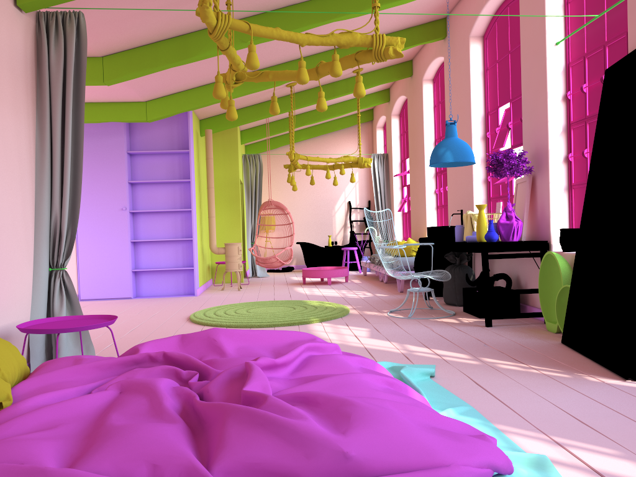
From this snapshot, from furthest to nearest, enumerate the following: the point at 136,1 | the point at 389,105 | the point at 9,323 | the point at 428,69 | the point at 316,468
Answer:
the point at 389,105
the point at 428,69
the point at 136,1
the point at 9,323
the point at 316,468

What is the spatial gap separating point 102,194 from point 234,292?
2.62 metres

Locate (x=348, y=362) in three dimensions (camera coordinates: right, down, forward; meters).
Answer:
(0.15, 0.57, 2.66)

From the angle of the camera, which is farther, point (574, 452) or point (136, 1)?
point (136, 1)

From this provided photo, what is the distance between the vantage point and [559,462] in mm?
2257

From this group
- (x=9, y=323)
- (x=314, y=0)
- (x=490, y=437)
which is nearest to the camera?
(x=490, y=437)

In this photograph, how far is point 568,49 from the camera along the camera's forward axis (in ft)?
17.5

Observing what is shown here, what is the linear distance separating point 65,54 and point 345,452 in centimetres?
405

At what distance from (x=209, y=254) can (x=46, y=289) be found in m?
6.67

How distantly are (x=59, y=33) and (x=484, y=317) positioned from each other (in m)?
4.73

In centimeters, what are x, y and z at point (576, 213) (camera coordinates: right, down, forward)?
(250, -30, 533)

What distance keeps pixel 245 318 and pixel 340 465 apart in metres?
4.52

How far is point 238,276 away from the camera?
31.3 ft

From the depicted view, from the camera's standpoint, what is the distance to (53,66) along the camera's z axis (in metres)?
4.23

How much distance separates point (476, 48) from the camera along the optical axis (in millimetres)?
7394

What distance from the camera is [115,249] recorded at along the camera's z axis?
8.71 m

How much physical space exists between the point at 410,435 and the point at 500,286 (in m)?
5.29

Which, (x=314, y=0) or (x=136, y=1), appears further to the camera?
(x=314, y=0)

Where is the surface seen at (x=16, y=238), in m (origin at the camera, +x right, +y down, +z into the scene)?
(-2.10, -0.04, 3.84)

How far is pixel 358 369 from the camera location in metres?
2.67

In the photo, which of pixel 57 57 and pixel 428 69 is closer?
pixel 57 57

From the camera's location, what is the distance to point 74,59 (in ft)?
13.9

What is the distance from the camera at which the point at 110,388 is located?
206cm
